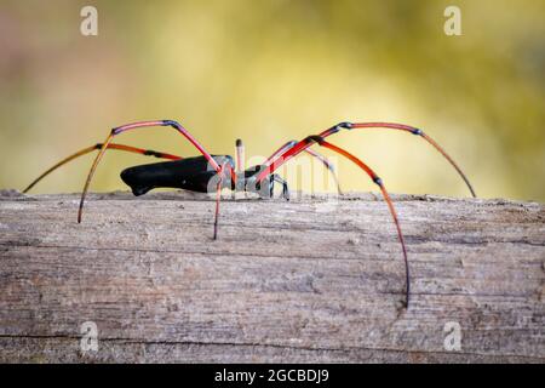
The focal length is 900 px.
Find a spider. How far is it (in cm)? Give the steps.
Location: (234, 175)
Edges: (45, 171), (466, 178)
Span in pixels = sqrt((466 - 45)^2 + (178 - 171)^2) = 421 px
Physical span ≈ 10.3 cm
Depth = focal length * physical span / span in pixels = 900 * 10.3 / 421 = 22.0 cm
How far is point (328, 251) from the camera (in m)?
0.19
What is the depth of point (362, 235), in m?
0.19
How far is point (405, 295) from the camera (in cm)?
17.8
